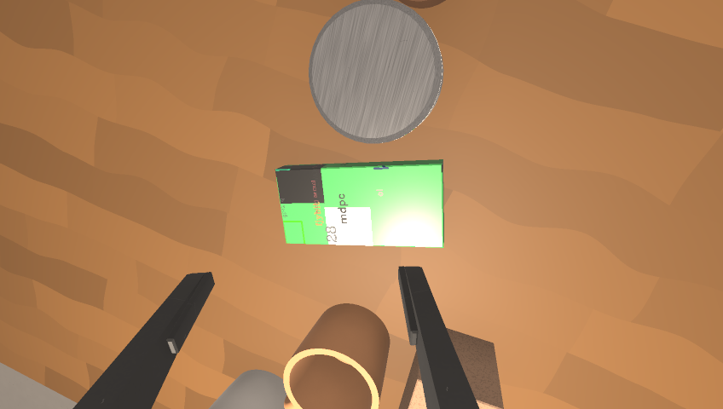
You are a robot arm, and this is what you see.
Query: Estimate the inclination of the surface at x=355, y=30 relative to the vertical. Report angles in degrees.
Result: About 90°.
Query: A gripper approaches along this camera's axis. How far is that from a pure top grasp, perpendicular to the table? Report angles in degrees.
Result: About 23°.
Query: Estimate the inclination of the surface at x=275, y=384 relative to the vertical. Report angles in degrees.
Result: About 6°.
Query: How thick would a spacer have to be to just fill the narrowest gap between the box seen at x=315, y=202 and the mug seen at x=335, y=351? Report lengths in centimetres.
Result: About 6 centimeters.
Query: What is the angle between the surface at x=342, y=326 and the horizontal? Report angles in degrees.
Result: About 87°.
